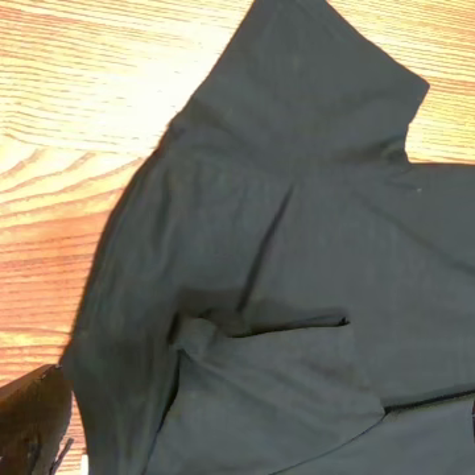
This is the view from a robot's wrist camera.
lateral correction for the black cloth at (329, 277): 4.3 centimeters right
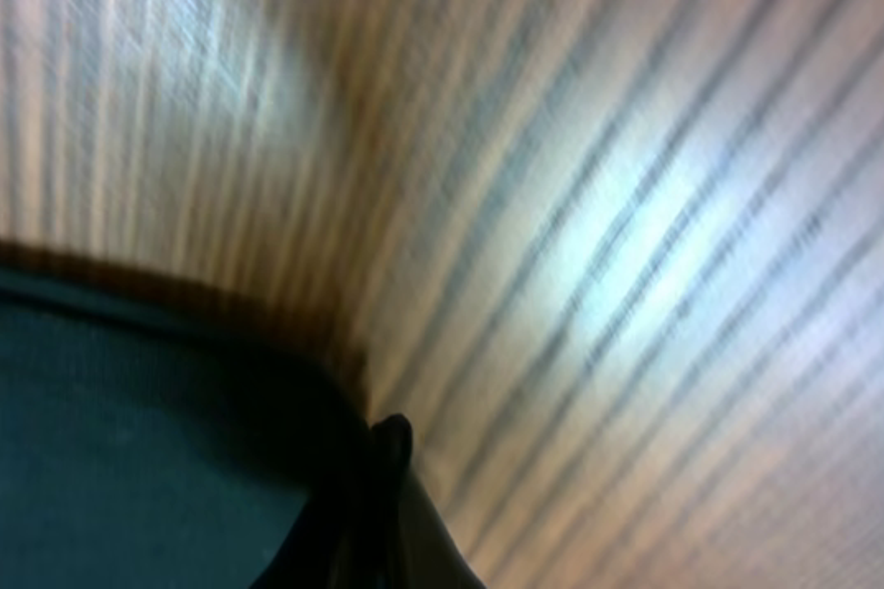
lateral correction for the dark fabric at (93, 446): 5.3 centimeters left
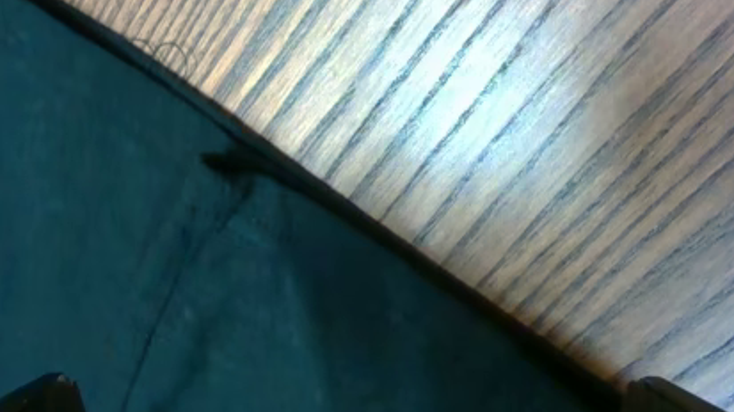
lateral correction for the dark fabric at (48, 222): 10.3 centimeters left
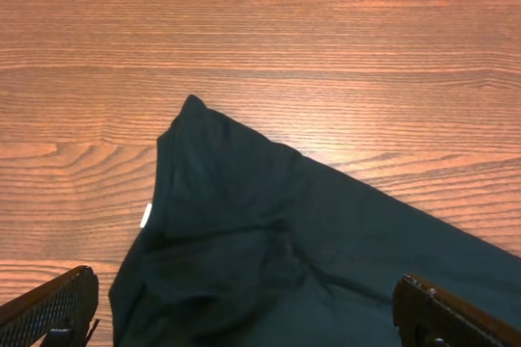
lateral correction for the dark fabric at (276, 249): 2.9 centimeters right
